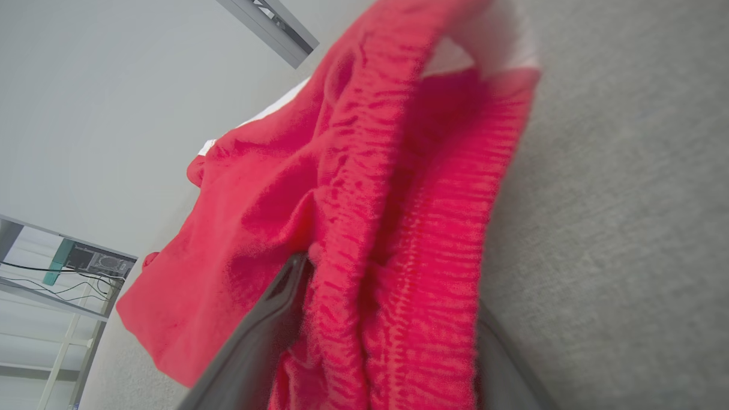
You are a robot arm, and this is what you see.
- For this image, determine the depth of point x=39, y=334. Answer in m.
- 1.547 m.
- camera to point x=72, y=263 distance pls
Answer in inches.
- 49.5 in.
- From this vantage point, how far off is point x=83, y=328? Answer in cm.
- 168.4 cm.
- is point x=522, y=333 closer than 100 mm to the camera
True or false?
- True.
